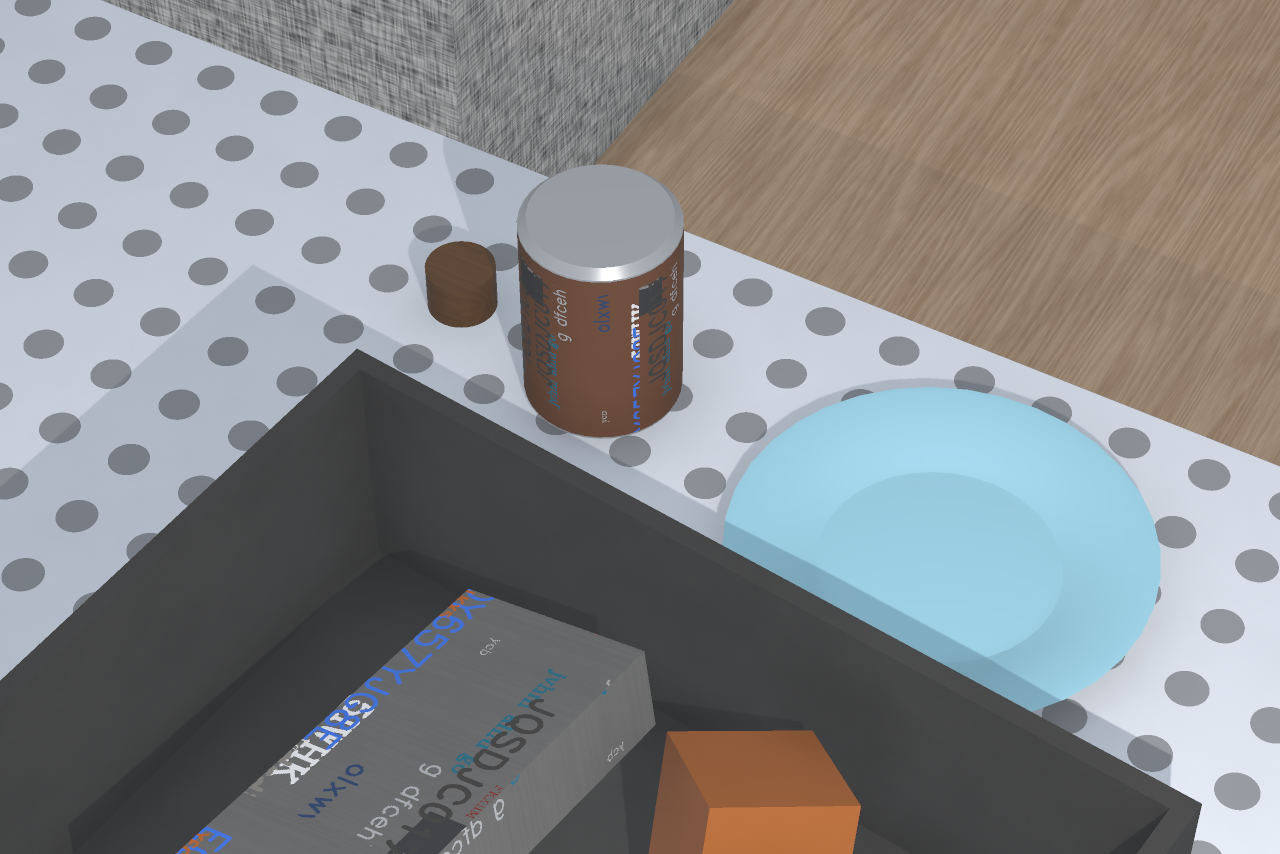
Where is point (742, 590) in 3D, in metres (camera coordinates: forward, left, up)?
(1.207, -0.040, -0.064)

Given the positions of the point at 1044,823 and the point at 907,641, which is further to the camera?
the point at 907,641

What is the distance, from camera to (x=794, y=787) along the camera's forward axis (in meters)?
1.166

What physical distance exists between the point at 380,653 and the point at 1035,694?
0.922ft

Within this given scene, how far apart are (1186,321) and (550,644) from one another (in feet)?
3.967

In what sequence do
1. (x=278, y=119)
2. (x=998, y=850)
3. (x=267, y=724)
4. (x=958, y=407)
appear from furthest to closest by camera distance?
1. (x=278, y=119)
2. (x=958, y=407)
3. (x=267, y=724)
4. (x=998, y=850)

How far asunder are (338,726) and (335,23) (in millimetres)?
1083

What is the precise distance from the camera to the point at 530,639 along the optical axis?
120.5 centimetres

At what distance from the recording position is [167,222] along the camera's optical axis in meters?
1.509

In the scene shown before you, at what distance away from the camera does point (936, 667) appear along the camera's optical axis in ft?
3.839

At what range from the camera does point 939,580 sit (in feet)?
4.426

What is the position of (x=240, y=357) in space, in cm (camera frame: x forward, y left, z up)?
(144.7, 18.9, 3.3)

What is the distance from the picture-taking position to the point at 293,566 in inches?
51.32

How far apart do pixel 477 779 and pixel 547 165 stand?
125.0 cm

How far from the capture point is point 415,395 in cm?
126.7

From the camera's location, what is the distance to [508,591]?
1.317 m

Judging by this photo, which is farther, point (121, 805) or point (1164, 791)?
point (121, 805)
